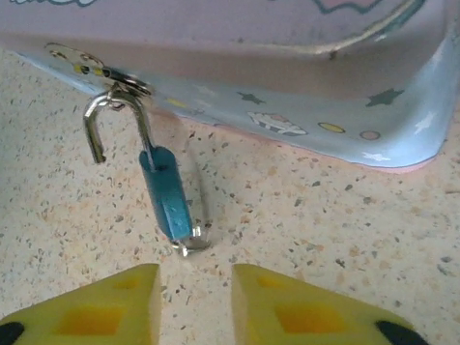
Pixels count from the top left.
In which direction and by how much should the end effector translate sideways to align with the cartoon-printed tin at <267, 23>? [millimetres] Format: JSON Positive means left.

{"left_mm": -11}

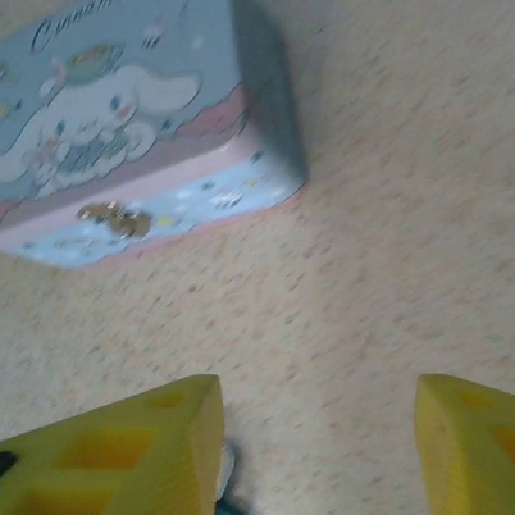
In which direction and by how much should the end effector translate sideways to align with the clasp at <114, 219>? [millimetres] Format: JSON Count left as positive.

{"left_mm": 98}

